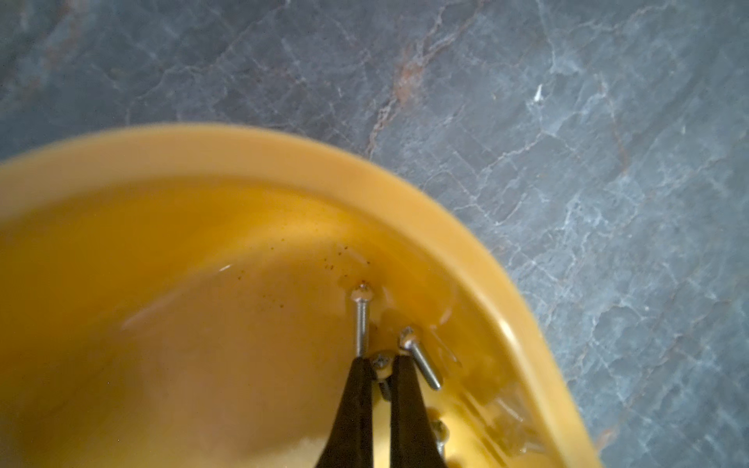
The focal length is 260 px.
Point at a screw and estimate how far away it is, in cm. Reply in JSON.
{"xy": [409, 343], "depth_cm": 9.6}
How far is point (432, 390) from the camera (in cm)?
10.1
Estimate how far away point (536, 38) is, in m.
0.10
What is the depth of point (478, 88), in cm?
10.2
